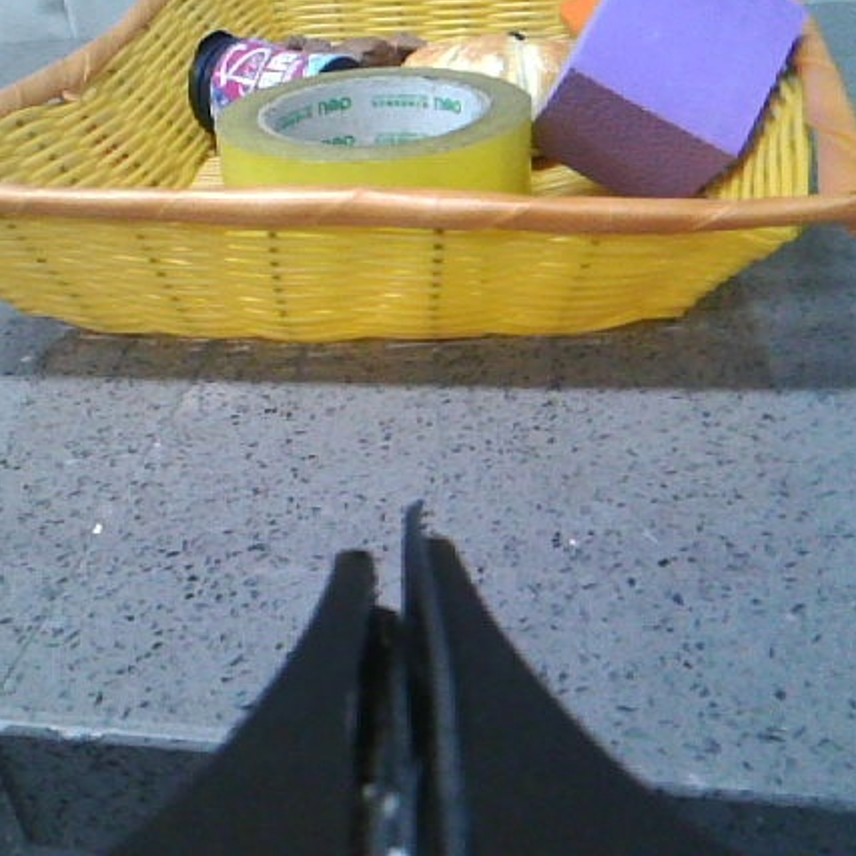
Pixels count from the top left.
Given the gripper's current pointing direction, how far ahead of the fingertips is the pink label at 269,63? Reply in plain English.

Around 36.1 cm forward.

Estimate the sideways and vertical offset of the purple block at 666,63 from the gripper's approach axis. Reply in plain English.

You'd move 8.6 cm to the right and 4.6 cm up.

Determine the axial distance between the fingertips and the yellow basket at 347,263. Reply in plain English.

Around 17.5 cm to go.

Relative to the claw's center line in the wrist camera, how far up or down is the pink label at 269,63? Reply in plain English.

Nudge it 3.7 cm up.

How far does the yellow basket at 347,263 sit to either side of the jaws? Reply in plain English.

Estimate: 1.3 cm to the left.

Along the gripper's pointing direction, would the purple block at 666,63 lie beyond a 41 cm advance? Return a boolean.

false

